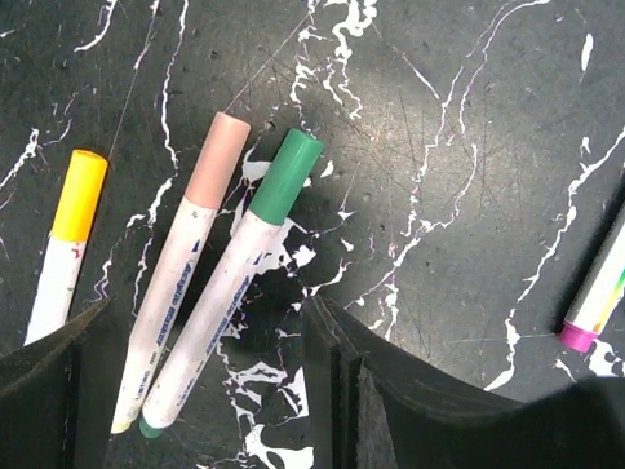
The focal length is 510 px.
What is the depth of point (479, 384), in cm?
18.0
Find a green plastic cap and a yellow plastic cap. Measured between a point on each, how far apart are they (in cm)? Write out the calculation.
Green plastic cap: at (276, 194), depth ≈ 16.3 cm
Yellow plastic cap: at (88, 166), depth ≈ 16.9 cm
Gap across the image ≈ 6.3 cm
Depth gap = 16.9 − 16.3 = 0.6 cm
Straight-line distance = √(gap across the image² + depth gap²) = √(6.3² + 0.6²) = 6.3 cm
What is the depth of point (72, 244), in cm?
17.6
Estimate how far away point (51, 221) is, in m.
0.183
